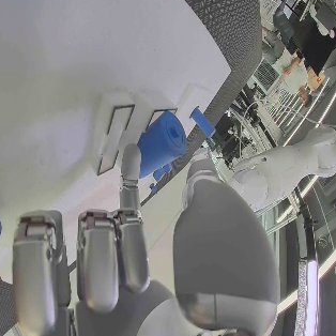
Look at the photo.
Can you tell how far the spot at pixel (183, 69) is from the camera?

around 0.148m

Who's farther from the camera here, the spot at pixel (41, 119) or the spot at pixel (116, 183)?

the spot at pixel (116, 183)

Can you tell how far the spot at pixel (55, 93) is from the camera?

around 0.061m

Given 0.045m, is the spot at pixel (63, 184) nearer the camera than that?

no

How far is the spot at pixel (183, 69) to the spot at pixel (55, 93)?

around 0.128m

